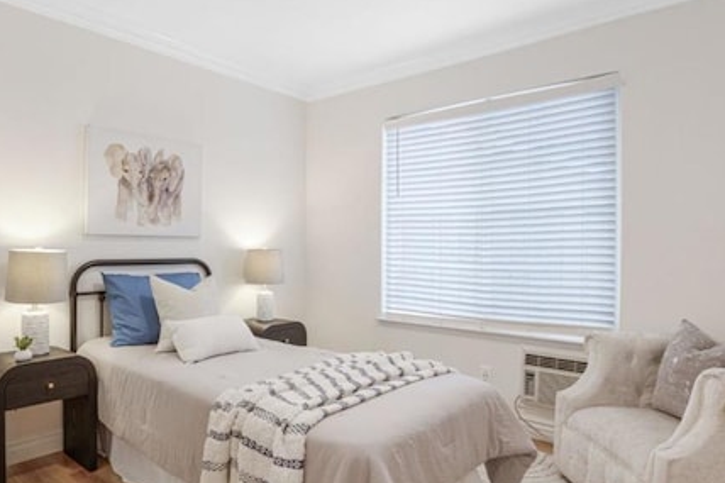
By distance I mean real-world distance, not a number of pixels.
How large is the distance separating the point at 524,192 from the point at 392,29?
144cm

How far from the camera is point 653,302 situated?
327cm

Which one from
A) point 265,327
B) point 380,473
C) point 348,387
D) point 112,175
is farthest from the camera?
point 265,327

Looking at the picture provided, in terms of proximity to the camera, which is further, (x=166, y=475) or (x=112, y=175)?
(x=112, y=175)

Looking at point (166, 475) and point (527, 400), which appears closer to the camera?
point (166, 475)

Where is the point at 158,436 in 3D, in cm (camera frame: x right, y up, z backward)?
(-96, -91, -230)

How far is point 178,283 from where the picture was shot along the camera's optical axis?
3.38 metres

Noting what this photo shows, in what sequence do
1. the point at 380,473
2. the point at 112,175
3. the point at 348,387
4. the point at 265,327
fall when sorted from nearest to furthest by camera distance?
the point at 380,473, the point at 348,387, the point at 112,175, the point at 265,327

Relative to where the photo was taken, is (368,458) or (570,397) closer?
(368,458)

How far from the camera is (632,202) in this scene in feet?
10.9

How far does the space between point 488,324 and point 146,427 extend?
2.45m

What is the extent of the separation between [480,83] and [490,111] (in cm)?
22

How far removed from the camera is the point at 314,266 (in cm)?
475

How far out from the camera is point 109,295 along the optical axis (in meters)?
3.05

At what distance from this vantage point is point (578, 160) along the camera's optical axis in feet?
11.5

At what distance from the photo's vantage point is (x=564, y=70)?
3532 millimetres

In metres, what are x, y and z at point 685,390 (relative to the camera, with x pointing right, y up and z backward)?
(1.50, -0.70, -2.66)

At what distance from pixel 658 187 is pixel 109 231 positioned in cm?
337

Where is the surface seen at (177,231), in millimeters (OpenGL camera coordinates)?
(-1373, 75, -3633)

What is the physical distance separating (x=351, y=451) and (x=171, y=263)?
239 centimetres

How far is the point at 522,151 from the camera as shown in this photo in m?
3.71

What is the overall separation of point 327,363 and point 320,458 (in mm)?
777

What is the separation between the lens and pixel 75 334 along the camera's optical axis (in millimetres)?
2965
